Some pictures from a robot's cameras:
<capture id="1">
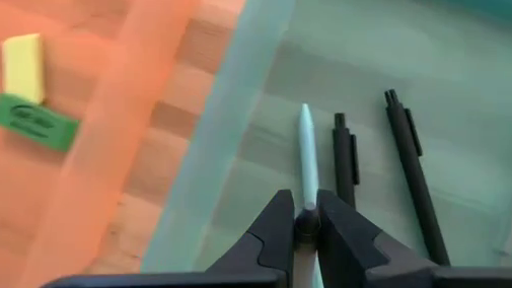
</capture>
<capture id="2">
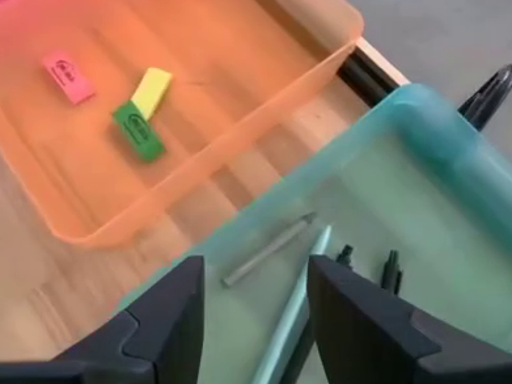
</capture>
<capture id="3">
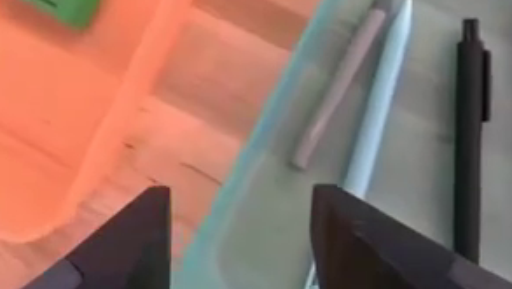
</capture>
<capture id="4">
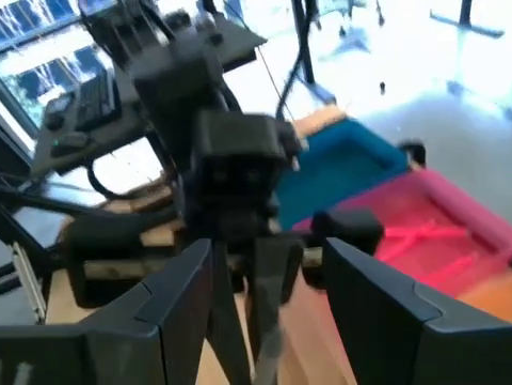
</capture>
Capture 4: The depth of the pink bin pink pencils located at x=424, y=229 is 569 millimetres.
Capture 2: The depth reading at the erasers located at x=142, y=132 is 327 millimetres.
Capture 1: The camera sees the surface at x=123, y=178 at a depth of 205 millimetres.
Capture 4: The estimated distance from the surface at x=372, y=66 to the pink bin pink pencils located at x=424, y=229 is 2694 millimetres.
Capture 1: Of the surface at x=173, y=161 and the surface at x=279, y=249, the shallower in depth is the surface at x=279, y=249.
